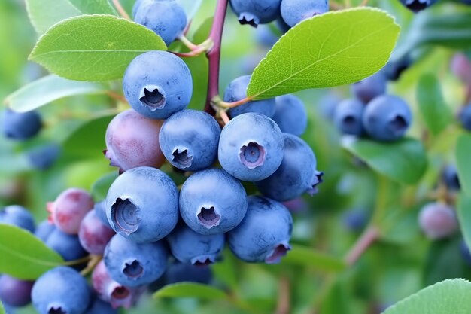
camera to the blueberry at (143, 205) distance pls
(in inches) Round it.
7 in.
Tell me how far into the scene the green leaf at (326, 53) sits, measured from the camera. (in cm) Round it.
I'd estimate 18 cm.
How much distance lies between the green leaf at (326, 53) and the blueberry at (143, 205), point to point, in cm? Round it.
That's roughly 5 cm.
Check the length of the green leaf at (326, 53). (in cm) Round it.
My estimate is 3 cm.
